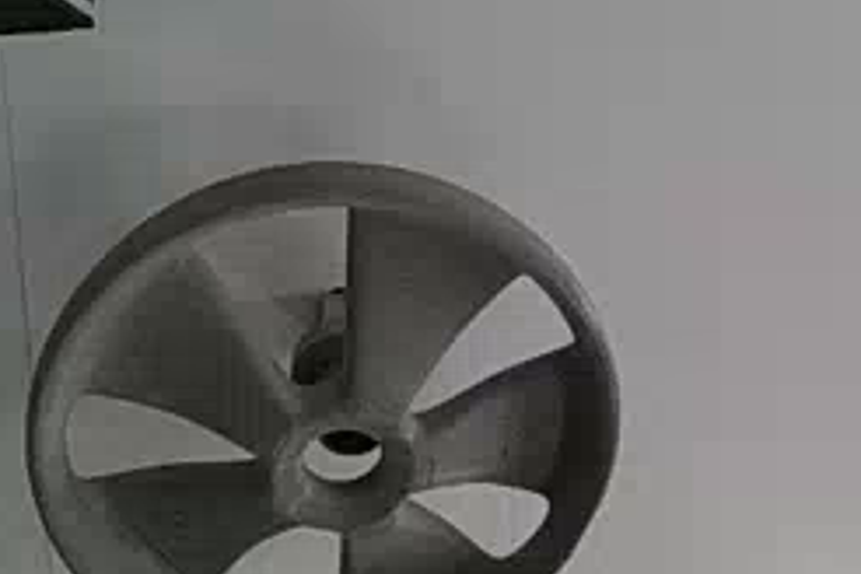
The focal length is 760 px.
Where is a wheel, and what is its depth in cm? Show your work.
Location: (159, 344)
Edge pixels: (29, 420), (617, 420)
Size in the image = 617 − 29 = 588 px
Real size ≈ 27.0 cm
Distance from the camera = focal length × real size ÷ size in the image = 760 × 27.0 ÷ 588 = 34.9 cm
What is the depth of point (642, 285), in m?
0.507
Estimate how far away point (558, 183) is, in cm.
46.3
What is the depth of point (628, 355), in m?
0.534
